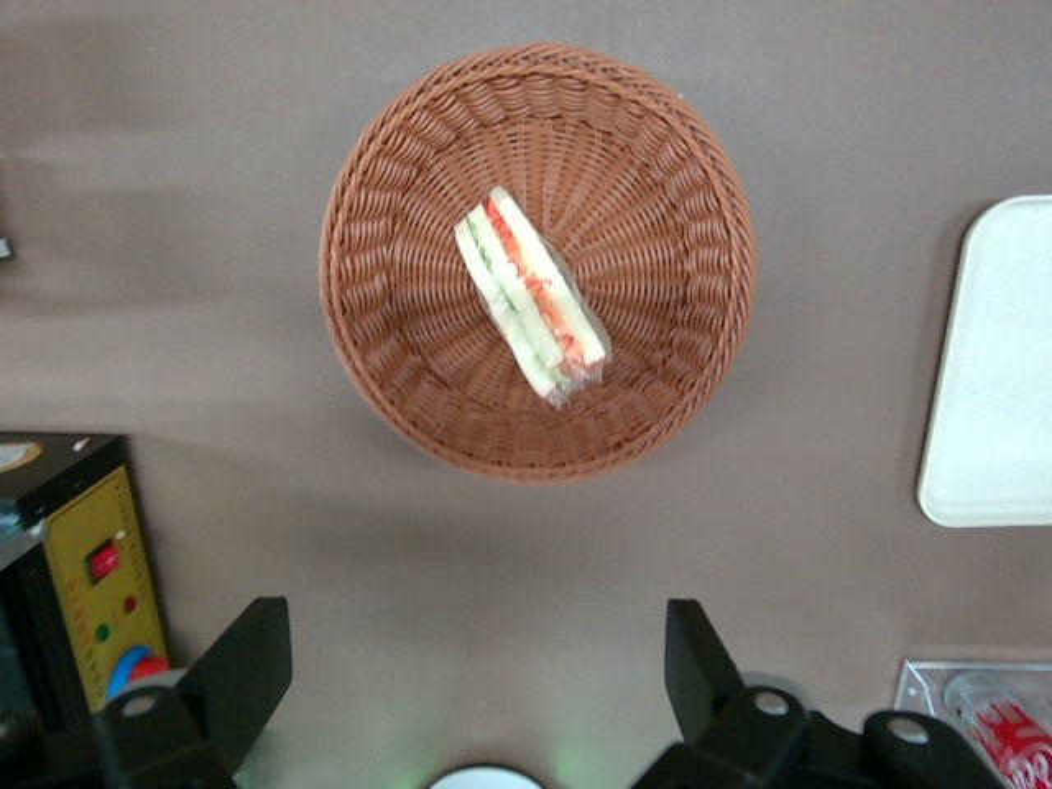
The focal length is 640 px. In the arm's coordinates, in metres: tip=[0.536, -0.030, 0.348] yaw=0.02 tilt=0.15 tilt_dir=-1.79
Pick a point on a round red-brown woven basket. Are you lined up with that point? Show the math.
Round red-brown woven basket: at (674, 148)
Where the gripper would land: (521, 373)
Offset right in the picture ≈ 0.097 m
Offset up in the picture ≈ 0.129 m
Picture right, in the arm's axes = (cos(yaw), sin(yaw)) = (cos(0.02), sin(0.02)) = (1.000, 0.020)
Picture up, in the arm's axes = (-sin(yaw), cos(yaw)) = (-0.020, 1.000)
Move = offset right × picture right + offset up × picture up = 0.097 × (1.000, 0.020) + 0.129 × (-0.020, 1.000) = (0.094, 0.131) m
Goal = tip + move = (0.536, -0.030) + (0.094, 0.131) = (0.630, 0.101) m
Length of the move = √(0.094² + 0.131²) = 0.161 m
Lined up (within 0.02 m)? 0.161 ≥ 0.02, so no
